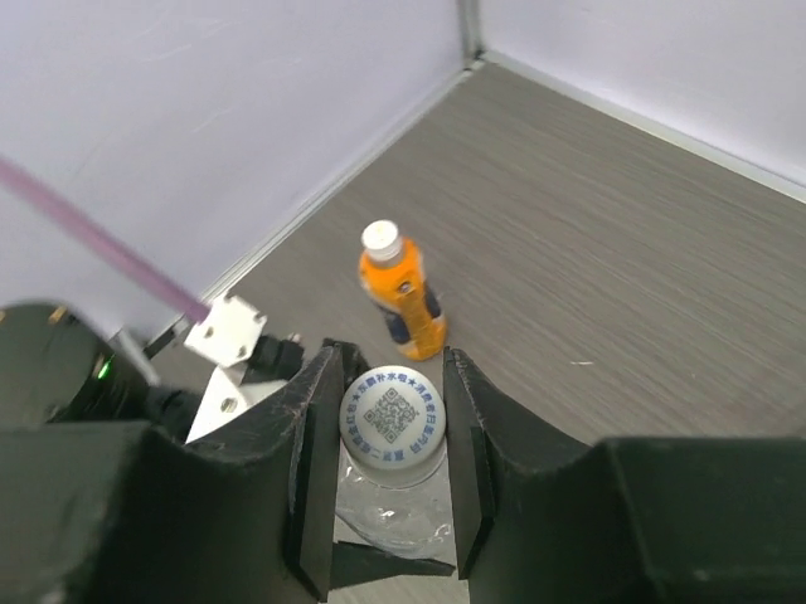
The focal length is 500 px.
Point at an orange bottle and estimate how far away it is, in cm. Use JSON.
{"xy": [391, 267], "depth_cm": 42.8}
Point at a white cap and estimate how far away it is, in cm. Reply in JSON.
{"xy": [393, 409], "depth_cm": 12.7}
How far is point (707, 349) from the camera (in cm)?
52.3
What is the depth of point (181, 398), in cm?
22.8
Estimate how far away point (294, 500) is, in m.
0.08
